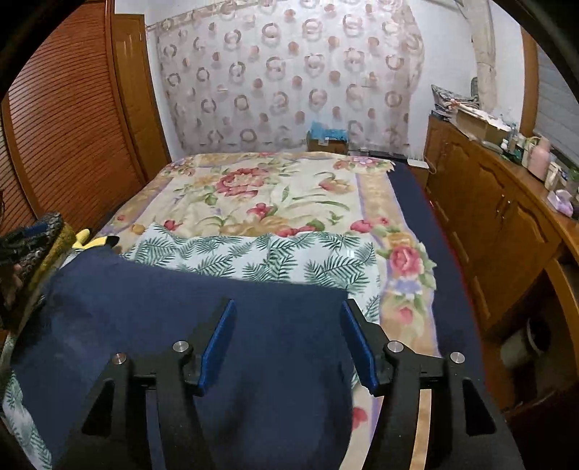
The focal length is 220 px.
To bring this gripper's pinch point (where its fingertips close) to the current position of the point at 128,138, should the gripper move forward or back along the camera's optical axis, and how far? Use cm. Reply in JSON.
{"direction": "forward", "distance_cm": 79.8}

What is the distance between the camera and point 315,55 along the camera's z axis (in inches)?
50.72

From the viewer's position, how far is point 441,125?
1274 mm

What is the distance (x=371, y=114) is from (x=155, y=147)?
5.630 feet

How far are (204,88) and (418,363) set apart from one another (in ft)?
7.374

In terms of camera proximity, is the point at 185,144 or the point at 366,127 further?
the point at 185,144

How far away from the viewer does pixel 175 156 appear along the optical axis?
1.955 metres

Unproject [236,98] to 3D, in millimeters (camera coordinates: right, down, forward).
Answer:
(-452, -1307, 1626)

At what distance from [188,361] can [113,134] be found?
1323mm

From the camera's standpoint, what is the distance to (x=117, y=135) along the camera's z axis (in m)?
0.841

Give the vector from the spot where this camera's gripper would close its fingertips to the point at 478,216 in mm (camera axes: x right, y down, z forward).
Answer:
(1129, -217, 827)

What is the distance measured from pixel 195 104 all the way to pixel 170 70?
48.4 centimetres

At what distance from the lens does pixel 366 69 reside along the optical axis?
1296mm

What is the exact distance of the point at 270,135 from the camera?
1845 millimetres

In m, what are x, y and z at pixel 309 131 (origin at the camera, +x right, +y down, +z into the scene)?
(0.194, -1.014, 1.780)

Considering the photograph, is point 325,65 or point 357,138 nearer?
point 325,65

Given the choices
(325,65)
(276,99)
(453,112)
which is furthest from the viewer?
(276,99)

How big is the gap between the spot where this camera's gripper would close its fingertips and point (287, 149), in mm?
2017

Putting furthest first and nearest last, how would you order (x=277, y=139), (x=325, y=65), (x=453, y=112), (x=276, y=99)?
(x=277, y=139) > (x=276, y=99) > (x=325, y=65) > (x=453, y=112)

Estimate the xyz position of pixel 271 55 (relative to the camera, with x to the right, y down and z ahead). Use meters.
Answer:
(-0.126, -1.556, 1.325)

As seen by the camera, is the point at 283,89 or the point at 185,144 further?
the point at 185,144

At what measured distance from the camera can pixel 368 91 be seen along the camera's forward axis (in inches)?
56.34

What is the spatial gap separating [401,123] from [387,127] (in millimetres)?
138

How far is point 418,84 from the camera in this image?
4.199ft

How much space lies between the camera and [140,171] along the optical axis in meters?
1.077

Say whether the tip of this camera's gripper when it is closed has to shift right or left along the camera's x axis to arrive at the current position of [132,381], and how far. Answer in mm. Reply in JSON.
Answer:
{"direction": "left", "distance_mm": 53}

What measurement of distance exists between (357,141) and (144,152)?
5.500 ft
